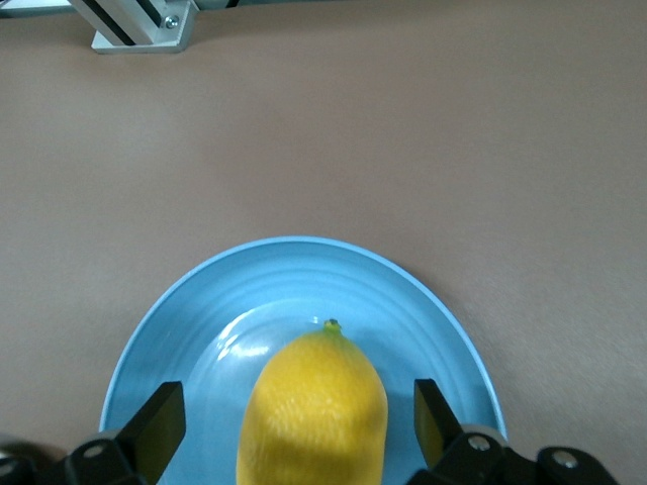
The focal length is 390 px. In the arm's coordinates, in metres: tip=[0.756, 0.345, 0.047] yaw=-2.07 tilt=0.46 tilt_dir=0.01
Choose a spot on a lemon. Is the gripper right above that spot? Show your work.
Lemon: at (312, 408)
Going straight down, the gripper lands at: (300, 386)
Gap right in the picture ≈ 0.010 m
Gap up in the picture ≈ -0.007 m
Picture right, in the arm's axes = (cos(yaw), sin(yaw)) = (cos(-2.07), sin(-2.07)) = (-0.479, -0.878)
Picture up, in the arm's axes = (-sin(yaw), cos(yaw)) = (0.878, -0.479)
Move = gap right × picture right + gap up × picture up = 0.010 × (-0.479, -0.878) + (-0.007) × (0.878, -0.479) = (-0.011, -0.005) m
New position = tip + move = (0.756, 0.345) + (-0.011, -0.005) = (0.745, 0.340) m
Distance to move = √((-0.011)² + (-0.005)²) = 0.012 m
Lined up (within 0.02 m)? 0.012 < 0.02, so yes
